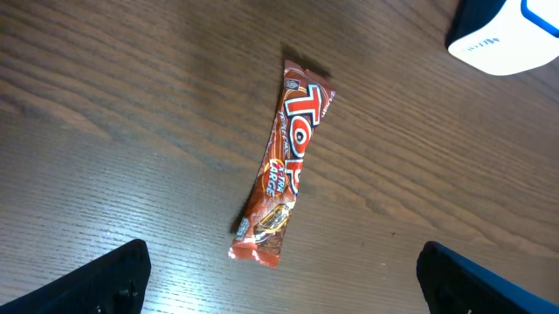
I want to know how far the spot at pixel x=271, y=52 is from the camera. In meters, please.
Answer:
0.245 m
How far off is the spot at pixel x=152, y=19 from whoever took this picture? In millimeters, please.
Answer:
216 mm
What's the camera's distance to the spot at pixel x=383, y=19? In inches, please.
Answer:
10.7 in
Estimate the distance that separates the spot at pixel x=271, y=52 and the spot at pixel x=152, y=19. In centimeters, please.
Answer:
9.6 cm
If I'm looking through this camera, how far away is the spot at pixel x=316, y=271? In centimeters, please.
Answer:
28.8 cm
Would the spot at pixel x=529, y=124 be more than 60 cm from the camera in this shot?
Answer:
No
